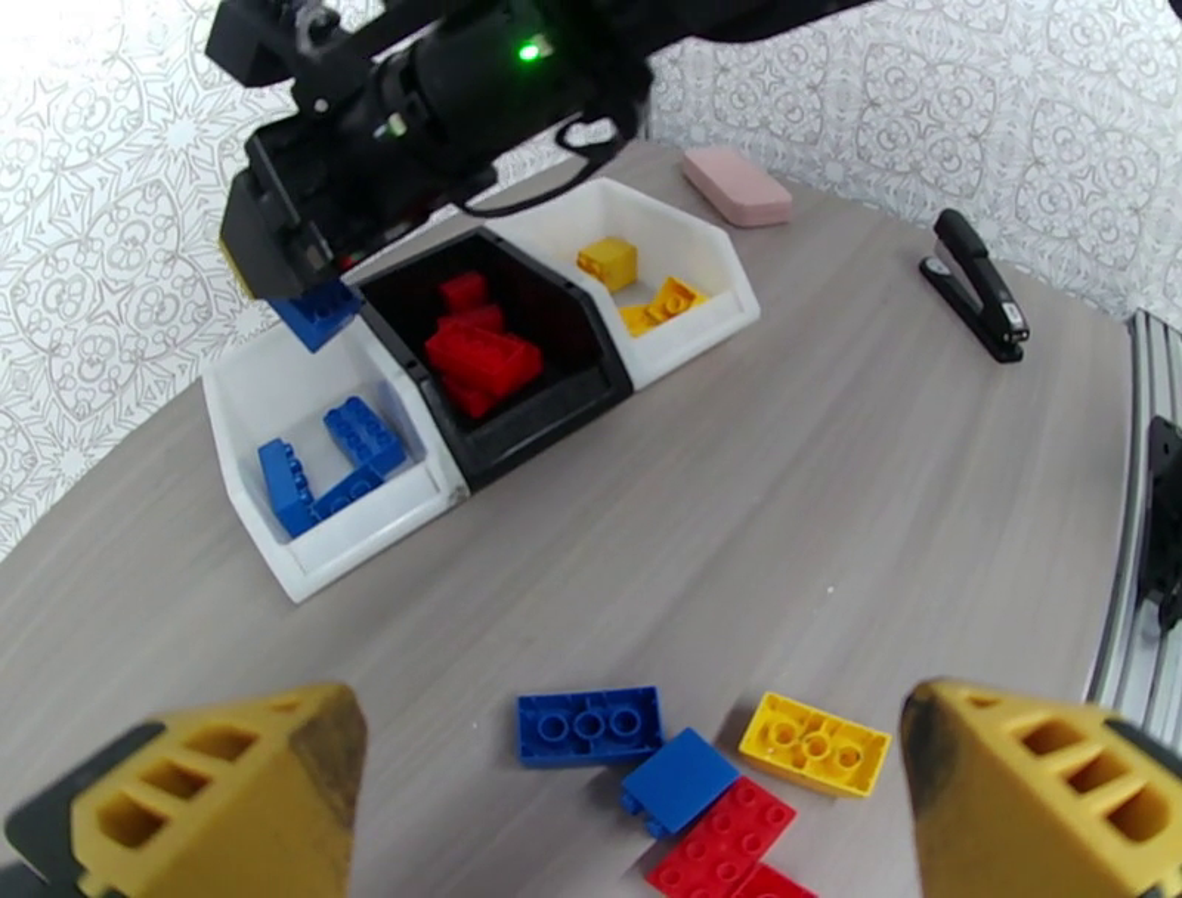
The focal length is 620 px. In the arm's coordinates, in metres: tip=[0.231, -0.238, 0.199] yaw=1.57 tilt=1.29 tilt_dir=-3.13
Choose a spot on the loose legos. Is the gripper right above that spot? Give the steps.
Loose legos: at (590, 725)
Going straight down, the gripper lands at: (644, 852)
Error right in the image ≈ -0.023 m
Error up in the image ≈ 0.060 m
Image right, in the arm's axes = (cos(yaw), sin(yaw)) = (cos(1.57), sin(1.57)) = (0.001, 1.000)
Image up, in the arm's axes = (-sin(yaw), cos(yaw)) = (-1.000, 0.001)
Move = error right × image right + error up × image up = -0.023 × (0.001, 1.000) + 0.060 × (-1.000, 0.001) = (-0.060, -0.023) m
New position = tip + move = (0.231, -0.238) + (-0.060, -0.023) = (0.171, -0.261) m
Distance to move = √((-0.060)² + (-0.023)²) = 0.064 m
Lined up (within 0.02 m)? 0.064 ≥ 0.02, so no
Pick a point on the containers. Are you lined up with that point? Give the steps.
Containers: at (356, 535)
Going straight down, the gripper lands at: (644, 852)
Error right in the image ≈ -0.149 m
Error up in the image ≈ 0.150 m
Image right, in the arm's axes = (cos(yaw), sin(yaw)) = (cos(1.57), sin(1.57)) = (0.001, 1.000)
Image up, in the arm's axes = (-sin(yaw), cos(yaw)) = (-1.000, 0.001)
Move = error right × image right + error up × image up = -0.149 × (0.001, 1.000) + 0.150 × (-1.000, 0.001) = (-0.150, -0.149) m
New position = tip + move = (0.231, -0.238) + (-0.150, -0.149) = (0.081, -0.387) m
Distance to move = √((-0.150)² + (-0.149)²) = 0.211 m
Lined up (within 0.02 m)? 0.211 ≥ 0.02, so no
